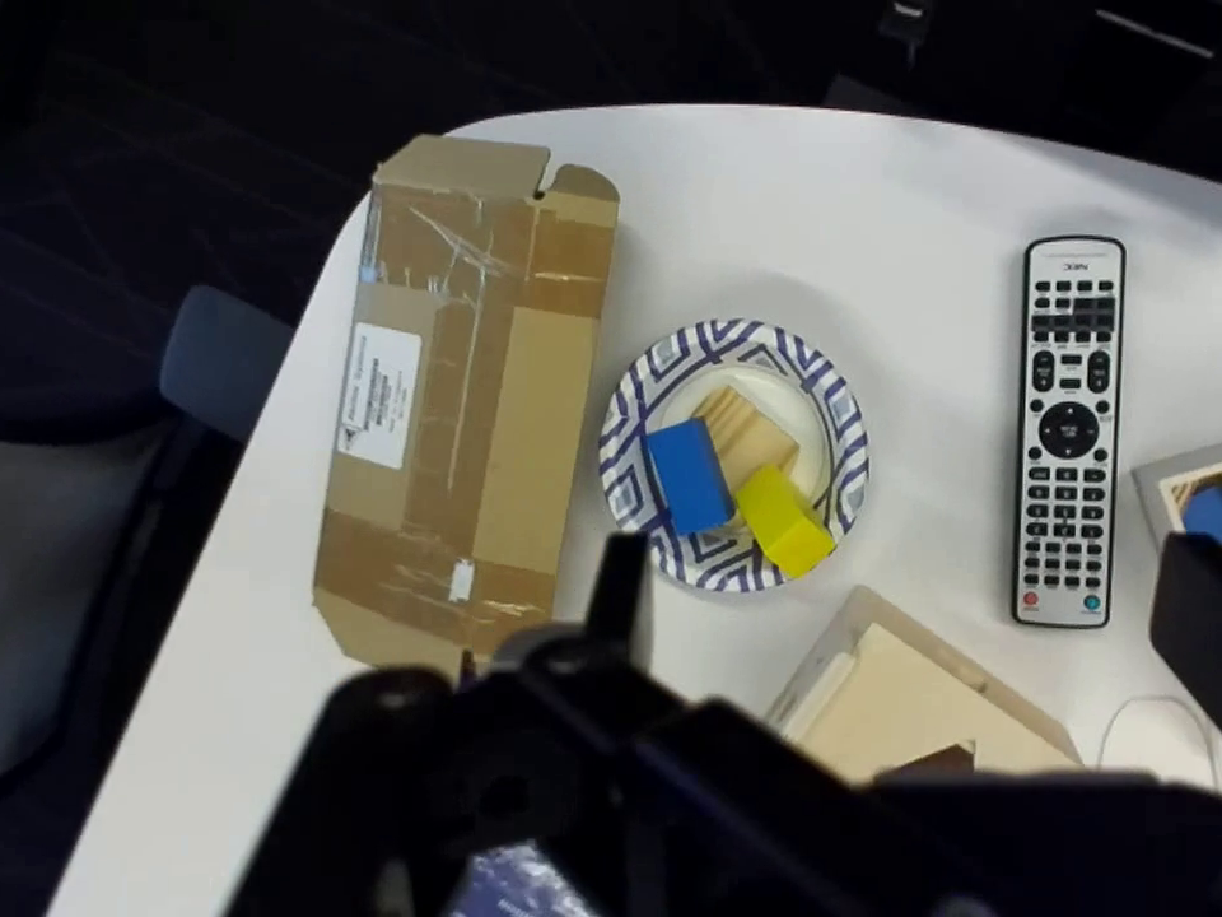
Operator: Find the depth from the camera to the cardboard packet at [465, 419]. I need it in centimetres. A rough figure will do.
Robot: 49 centimetres
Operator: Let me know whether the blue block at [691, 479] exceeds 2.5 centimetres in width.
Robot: yes
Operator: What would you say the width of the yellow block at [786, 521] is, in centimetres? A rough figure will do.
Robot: 3 centimetres
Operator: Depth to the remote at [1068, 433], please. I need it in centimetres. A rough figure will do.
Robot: 49 centimetres
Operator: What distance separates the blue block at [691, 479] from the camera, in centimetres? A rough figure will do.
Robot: 51 centimetres
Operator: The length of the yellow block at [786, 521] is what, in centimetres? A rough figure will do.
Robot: 6 centimetres
